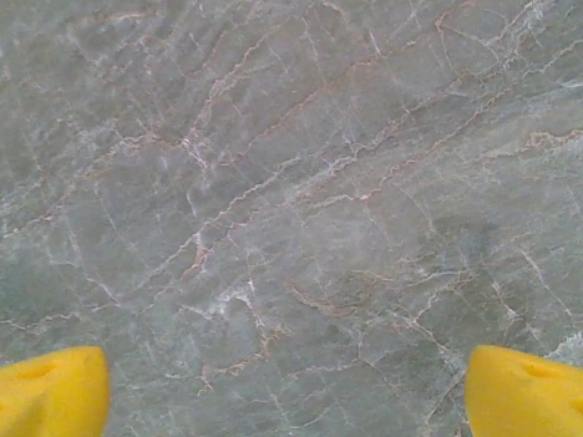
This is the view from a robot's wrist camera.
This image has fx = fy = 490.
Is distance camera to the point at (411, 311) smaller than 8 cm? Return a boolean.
false
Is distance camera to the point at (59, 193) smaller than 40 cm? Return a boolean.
true
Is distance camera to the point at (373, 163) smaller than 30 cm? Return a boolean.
true
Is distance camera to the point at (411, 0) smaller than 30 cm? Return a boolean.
true
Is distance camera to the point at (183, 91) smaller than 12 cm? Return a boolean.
false
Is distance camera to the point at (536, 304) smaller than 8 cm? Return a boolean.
false
